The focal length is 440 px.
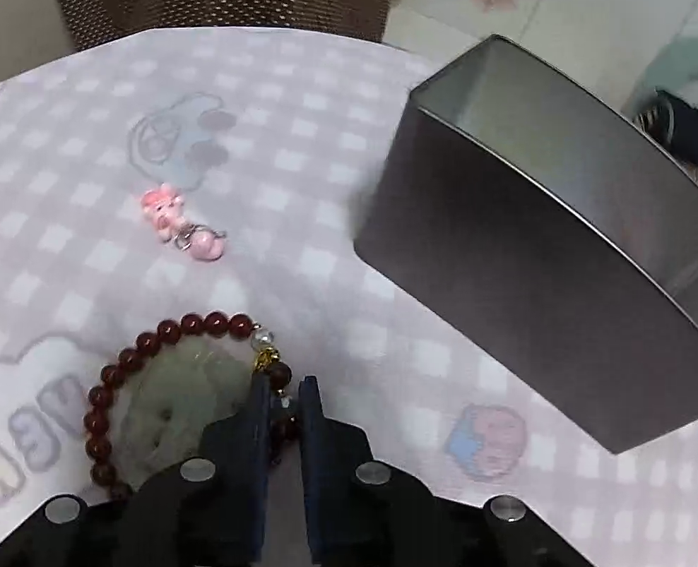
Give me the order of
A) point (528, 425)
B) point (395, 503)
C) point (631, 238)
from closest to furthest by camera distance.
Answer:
point (395, 503), point (528, 425), point (631, 238)

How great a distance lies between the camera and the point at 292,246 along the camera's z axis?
0.524ft

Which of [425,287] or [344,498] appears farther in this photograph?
[425,287]

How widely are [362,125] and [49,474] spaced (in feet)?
0.65

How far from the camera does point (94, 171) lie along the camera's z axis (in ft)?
0.52

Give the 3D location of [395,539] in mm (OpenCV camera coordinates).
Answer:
(9, 42, 63)

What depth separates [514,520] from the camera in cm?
6.8

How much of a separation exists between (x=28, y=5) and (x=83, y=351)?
790mm

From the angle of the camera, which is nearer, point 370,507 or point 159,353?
point 370,507

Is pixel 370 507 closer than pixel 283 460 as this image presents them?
Yes

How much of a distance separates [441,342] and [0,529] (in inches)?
6.27

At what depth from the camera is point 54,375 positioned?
0.11m

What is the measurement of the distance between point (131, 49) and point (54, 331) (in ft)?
0.61

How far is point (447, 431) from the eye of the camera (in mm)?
136

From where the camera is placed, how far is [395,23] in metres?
1.00

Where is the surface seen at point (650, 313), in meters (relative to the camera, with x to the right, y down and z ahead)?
(0.085, 0.008, 0.101)

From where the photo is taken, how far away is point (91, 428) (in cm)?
10.4

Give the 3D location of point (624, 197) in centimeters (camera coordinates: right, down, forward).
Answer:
(12.9, -3.8, 17.0)

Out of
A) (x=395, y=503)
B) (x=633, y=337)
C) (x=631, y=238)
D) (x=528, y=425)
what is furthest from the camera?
(x=631, y=238)

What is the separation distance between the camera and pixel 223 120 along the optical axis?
19.0cm

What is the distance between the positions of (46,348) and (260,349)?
72 millimetres

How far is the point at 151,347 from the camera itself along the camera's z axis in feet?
0.40

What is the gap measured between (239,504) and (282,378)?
5.9 centimetres
